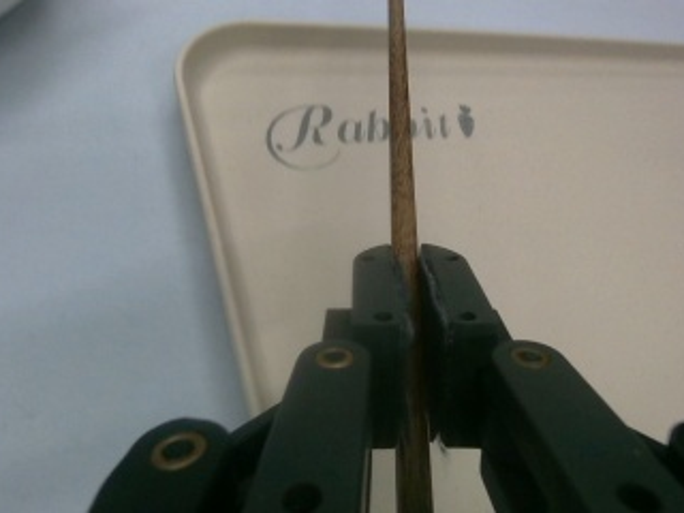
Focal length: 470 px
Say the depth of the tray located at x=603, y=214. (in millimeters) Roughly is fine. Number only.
213

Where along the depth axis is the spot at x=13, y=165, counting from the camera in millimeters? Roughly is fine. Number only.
150

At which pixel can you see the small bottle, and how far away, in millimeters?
no small bottle in view

